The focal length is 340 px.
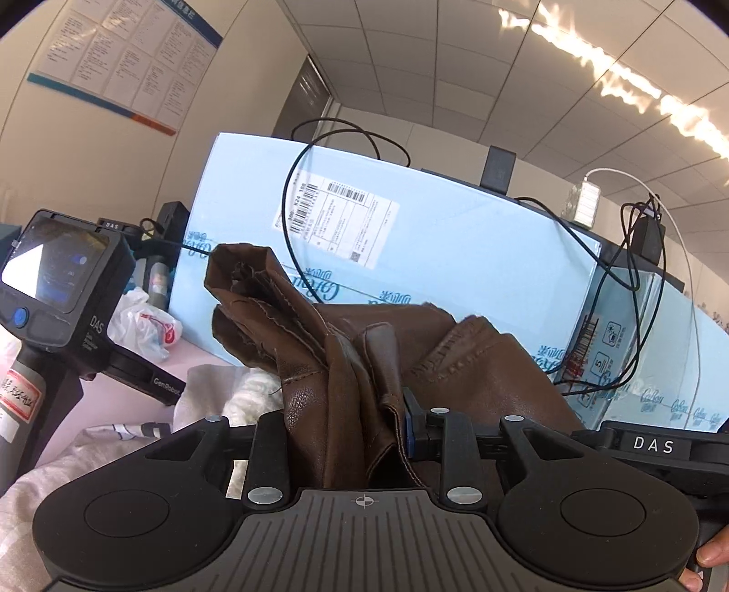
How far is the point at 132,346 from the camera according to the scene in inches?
11.71

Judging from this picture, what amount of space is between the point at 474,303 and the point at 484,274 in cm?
2.9

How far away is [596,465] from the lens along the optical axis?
0.199 feet

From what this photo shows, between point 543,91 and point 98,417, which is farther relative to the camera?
point 543,91

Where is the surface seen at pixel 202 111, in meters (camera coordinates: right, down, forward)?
(-1.060, -1.298, 1.726)

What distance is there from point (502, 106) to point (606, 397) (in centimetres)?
314.1

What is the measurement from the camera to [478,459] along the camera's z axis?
7.3 cm

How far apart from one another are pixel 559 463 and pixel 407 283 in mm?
276

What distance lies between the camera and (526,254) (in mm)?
302

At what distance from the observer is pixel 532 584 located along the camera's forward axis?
34mm

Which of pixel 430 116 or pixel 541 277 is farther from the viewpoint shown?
pixel 430 116

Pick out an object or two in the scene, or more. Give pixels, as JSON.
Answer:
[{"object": "brown leather garment", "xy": [478, 378]}]

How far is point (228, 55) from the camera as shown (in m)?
1.66

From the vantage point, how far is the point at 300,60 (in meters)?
2.47

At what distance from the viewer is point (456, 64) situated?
2.15 metres

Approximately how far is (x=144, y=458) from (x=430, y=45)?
289.0 cm

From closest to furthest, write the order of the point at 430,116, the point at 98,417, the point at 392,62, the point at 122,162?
the point at 98,417 → the point at 122,162 → the point at 392,62 → the point at 430,116

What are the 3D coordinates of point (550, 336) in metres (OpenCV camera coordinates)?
(0.184, 0.024, 0.305)
